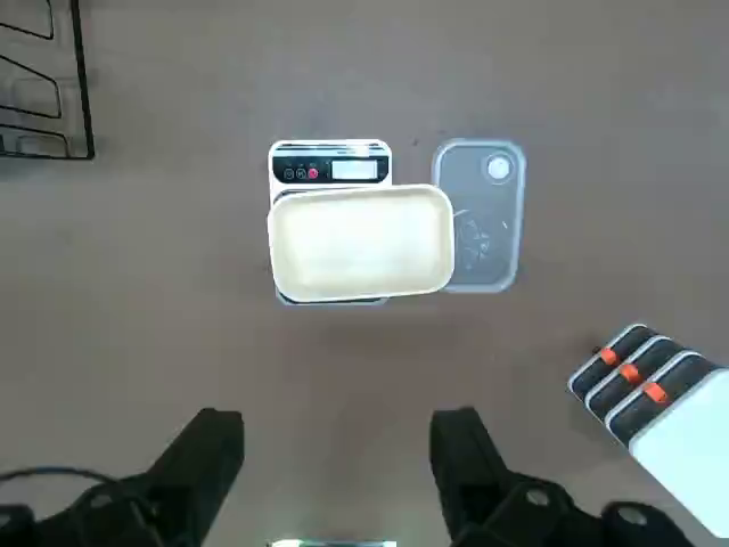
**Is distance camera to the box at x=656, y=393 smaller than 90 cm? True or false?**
True

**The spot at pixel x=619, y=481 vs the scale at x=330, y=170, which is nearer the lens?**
The scale at x=330, y=170

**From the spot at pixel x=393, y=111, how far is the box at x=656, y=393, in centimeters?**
43.6 cm

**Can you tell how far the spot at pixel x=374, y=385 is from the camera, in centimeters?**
61.3 cm

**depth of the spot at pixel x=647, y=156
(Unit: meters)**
0.541 m

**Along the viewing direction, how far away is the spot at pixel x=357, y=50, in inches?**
20.4 in

